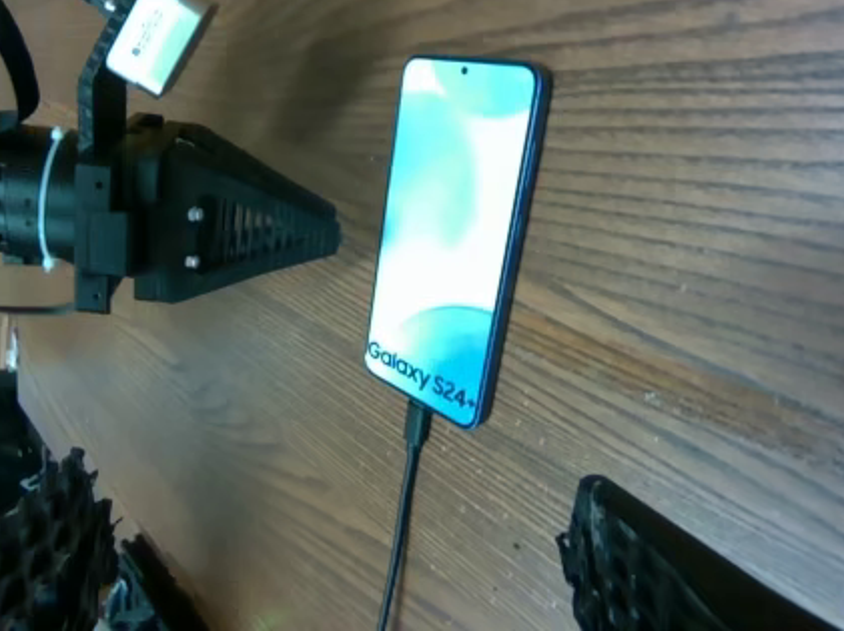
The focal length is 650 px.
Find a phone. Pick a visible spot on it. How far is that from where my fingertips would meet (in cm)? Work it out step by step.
Where the fingertips would meet: at (348, 505), depth ≈ 9.5 cm
Phone: at (472, 101), depth ≈ 26.9 cm
Ahead = object depth − fingertip depth = 26.9 − 9.5 = 17.4 cm
Right of the fingertips ≈ 5.1 cm
Down from the fingertips ≈ -10.3 cm
Total distance = √(ahead² + right² + down²) = √(17.4² + 5.1² + (-10.3)²) = 20.9 cm
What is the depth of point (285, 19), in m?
0.372
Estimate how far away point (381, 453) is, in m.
0.344
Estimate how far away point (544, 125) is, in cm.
25.3
